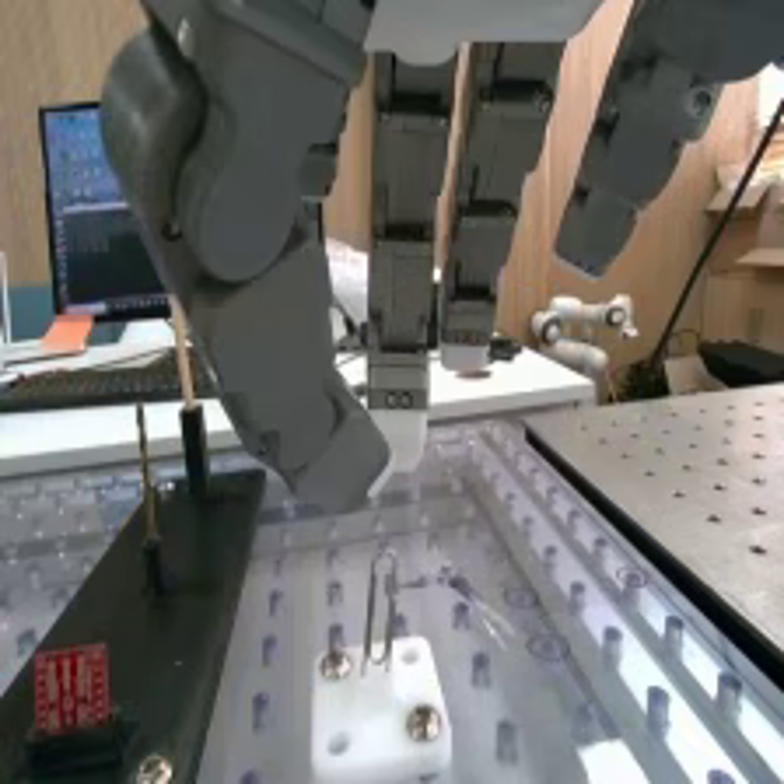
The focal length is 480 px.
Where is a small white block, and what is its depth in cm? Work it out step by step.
Pixel: (358, 736)
Edge pixels: (313, 710), (446, 710)
Size in the image = 446 − 313 = 133 px
Actual size ≈ 4.0 cm
Depth = focal length × actual size / size in the image = 480 × 4.0 / 133 = 14.4 cm
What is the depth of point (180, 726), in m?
0.142
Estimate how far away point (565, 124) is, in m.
2.509
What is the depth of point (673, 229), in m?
2.736
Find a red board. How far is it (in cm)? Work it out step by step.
Pixel: (71, 684)
Edge pixels: (36, 689), (106, 689)
Size in the image = 106 − 36 = 70 px
Actual size ≈ 1.9 cm
Depth = focal length × actual size / size in the image = 480 × 1.9 / 70 = 13.0 cm
